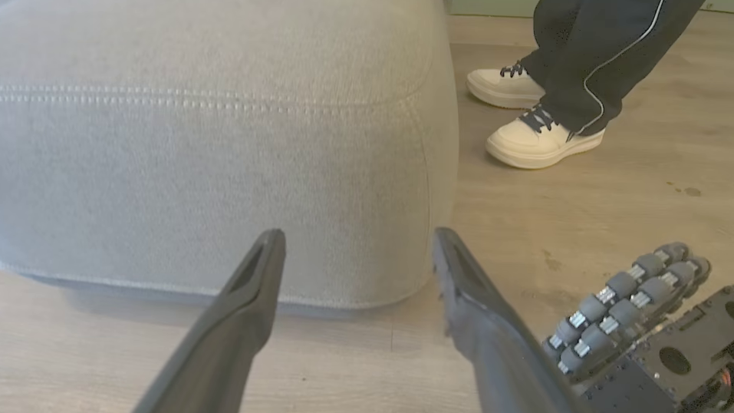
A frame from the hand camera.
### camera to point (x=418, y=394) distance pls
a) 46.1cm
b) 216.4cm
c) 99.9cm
a) 46.1cm

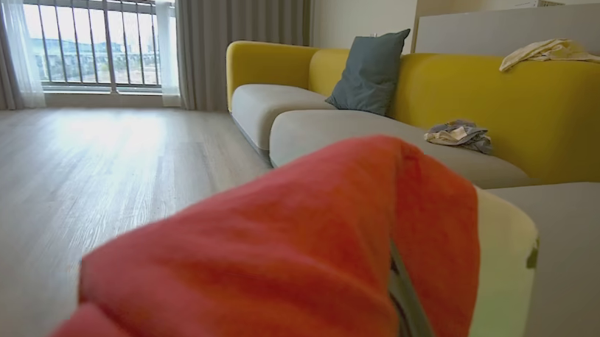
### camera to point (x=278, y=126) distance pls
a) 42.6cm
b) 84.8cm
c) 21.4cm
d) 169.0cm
d) 169.0cm

